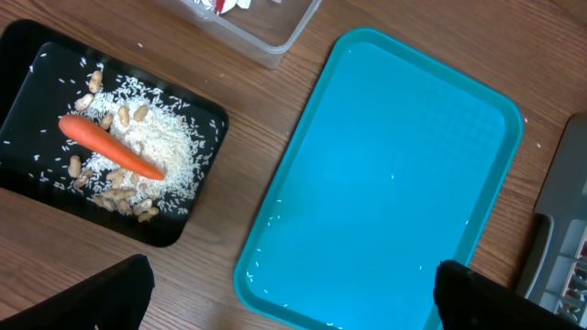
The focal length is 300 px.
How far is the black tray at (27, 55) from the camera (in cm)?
36.2
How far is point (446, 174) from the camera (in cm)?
43.2
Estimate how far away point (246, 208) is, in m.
0.404
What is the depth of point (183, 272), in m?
0.395
